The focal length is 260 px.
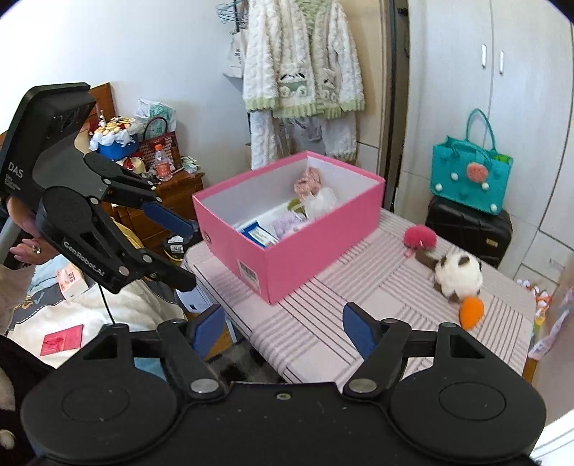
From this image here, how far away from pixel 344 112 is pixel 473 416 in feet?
4.488

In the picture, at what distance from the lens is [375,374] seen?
0.062 m

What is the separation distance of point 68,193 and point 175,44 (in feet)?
4.796

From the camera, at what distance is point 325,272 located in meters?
0.441

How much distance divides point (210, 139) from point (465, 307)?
5.158 ft

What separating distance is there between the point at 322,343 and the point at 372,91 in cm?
123.7

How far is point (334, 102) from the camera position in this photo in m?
1.075

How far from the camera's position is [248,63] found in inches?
33.22

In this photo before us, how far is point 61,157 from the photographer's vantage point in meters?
0.154

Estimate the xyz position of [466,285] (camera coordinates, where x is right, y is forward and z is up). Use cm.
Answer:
(27.6, 33.3, -5.5)

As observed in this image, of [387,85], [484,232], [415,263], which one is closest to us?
[415,263]

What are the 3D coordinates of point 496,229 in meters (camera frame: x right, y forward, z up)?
(0.761, 0.727, 0.070)

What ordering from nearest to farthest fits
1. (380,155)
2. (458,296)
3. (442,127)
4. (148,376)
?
(148,376) → (458,296) → (442,127) → (380,155)

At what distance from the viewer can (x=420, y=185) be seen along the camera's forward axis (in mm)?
1080

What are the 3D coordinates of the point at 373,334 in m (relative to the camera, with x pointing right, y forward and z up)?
(0.035, 0.096, -0.033)

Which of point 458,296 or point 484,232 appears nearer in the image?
point 458,296

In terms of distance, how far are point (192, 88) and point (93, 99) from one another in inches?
55.42

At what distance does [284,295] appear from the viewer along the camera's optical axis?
400 millimetres

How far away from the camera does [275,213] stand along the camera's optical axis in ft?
1.898

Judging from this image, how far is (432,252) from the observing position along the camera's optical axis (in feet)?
1.519

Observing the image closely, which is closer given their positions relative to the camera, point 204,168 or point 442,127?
point 442,127

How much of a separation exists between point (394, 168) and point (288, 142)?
713 mm
